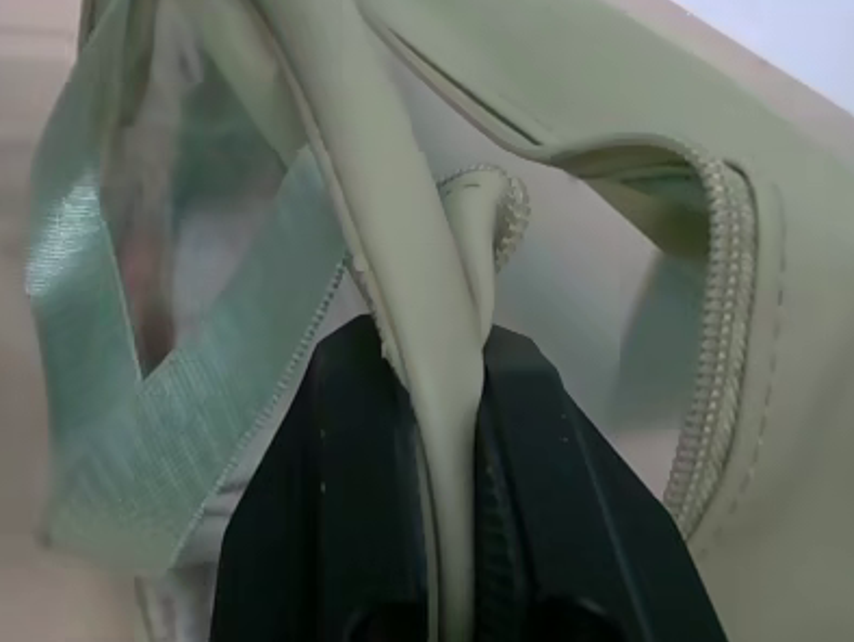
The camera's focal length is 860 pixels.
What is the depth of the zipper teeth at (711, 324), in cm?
8.8
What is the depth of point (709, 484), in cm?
8.3
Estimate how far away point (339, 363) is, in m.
0.077
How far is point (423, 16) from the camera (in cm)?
13.0
